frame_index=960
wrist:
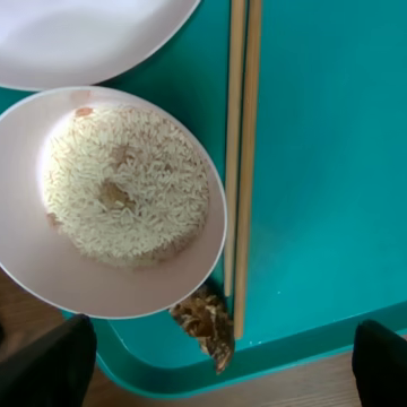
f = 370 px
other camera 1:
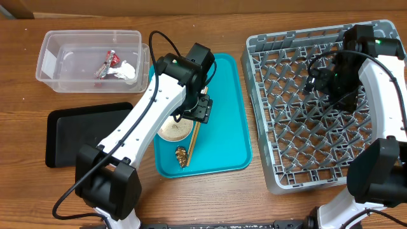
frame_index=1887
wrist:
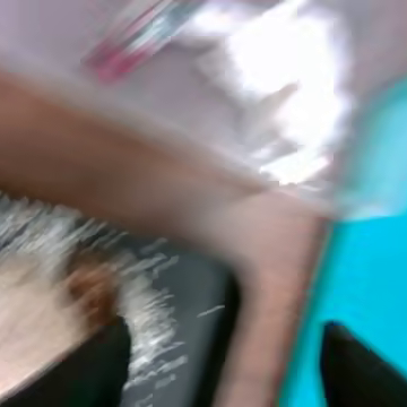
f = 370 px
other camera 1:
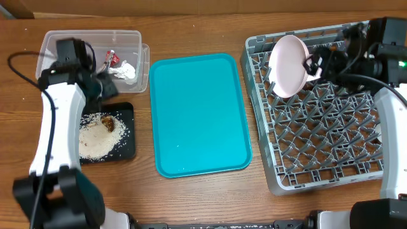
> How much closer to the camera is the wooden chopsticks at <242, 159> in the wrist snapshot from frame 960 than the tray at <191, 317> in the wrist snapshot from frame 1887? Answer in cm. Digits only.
4.0
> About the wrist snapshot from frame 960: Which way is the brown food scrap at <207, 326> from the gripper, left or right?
left
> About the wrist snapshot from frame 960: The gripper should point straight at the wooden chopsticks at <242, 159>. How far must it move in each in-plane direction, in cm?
1.0 to the right and 0.4 up
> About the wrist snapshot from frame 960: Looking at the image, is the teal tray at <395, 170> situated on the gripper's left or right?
right
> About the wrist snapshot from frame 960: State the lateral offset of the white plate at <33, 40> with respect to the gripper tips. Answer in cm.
9.4 to the left
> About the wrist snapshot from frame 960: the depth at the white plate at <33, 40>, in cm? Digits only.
17.8
